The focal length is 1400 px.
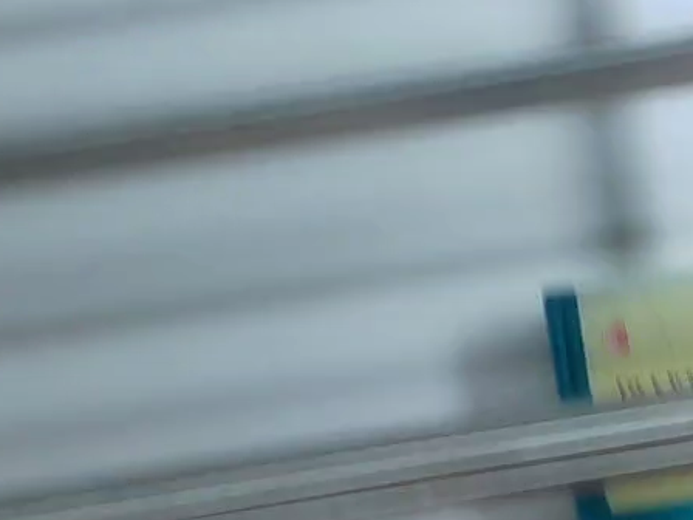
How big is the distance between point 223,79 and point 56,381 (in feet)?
0.788

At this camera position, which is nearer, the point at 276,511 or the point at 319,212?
the point at 276,511

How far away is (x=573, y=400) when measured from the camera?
0.924 m

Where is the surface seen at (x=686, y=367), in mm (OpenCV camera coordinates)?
(222, 70, 906)

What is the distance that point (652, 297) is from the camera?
0.911 meters

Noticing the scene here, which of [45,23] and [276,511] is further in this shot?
[45,23]

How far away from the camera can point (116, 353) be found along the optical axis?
0.987 meters

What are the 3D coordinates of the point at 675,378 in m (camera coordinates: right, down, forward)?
(0.216, 0.078, 0.907)

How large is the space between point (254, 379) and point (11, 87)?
0.846 feet

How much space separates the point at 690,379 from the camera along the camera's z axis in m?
0.907

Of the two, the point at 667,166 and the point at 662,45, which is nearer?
the point at 662,45

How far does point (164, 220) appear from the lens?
38.71 inches

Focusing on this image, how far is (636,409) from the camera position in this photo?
33.10 inches

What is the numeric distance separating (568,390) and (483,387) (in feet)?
0.231

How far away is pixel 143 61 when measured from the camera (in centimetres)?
96.8

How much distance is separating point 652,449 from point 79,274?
1.407 feet

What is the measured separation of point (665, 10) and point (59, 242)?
44.4 centimetres

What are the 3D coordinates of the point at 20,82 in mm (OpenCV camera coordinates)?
(-220, -120, 975)

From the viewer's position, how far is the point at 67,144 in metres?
0.727

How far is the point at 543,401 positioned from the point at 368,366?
0.125m

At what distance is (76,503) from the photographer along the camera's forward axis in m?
0.861
